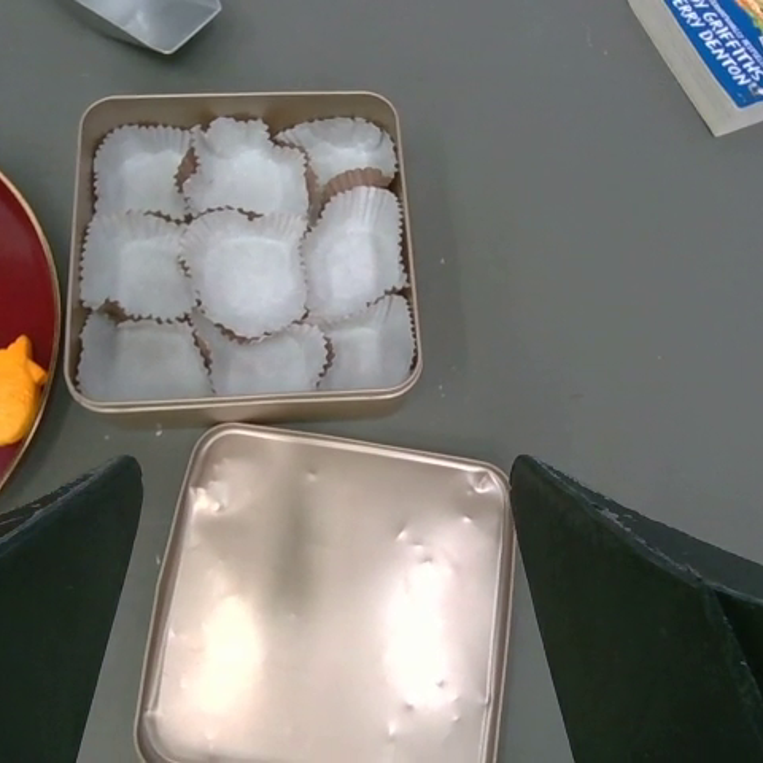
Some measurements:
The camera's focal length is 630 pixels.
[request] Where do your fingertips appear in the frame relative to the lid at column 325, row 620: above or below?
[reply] In the frame, the fingertips are above the lid at column 325, row 620.
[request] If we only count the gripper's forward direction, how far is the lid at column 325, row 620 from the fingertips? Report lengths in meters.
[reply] Roughly 0.040 meters ahead of the tips.
